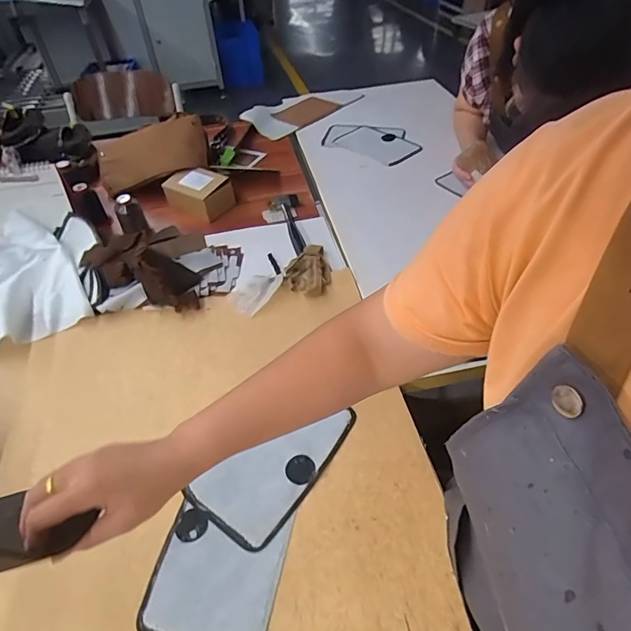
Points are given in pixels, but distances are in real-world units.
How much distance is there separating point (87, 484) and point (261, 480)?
253 mm

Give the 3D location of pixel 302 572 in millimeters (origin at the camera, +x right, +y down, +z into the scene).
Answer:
(-14, 286, 479)

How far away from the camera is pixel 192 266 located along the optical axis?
2.656ft

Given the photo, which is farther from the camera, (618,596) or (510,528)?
(510,528)

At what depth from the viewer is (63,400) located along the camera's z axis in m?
0.635

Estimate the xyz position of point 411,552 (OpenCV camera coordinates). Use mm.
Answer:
(108, 267, 484)

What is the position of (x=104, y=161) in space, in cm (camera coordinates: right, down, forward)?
(-48.6, -35.5, 99.3)

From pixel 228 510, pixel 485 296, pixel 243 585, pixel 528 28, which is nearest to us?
pixel 485 296

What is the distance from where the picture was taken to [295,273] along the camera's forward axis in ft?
2.626

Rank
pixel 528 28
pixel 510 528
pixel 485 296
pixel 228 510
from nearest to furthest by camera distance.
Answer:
pixel 510 528
pixel 485 296
pixel 228 510
pixel 528 28

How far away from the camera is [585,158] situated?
0.658ft

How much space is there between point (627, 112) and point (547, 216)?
0.174 feet

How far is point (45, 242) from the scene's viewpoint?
806mm

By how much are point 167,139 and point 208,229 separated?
0.227 metres

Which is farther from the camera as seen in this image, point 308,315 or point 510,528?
point 308,315

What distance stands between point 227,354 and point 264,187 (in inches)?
19.13

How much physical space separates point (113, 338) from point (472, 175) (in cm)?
75.9

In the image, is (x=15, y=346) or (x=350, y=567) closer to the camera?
(x=350, y=567)

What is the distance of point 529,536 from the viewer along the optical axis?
0.206 m

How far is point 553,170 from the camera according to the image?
0.693 feet

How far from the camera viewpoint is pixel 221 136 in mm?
1177

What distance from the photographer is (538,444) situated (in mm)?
208

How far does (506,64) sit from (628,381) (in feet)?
2.559
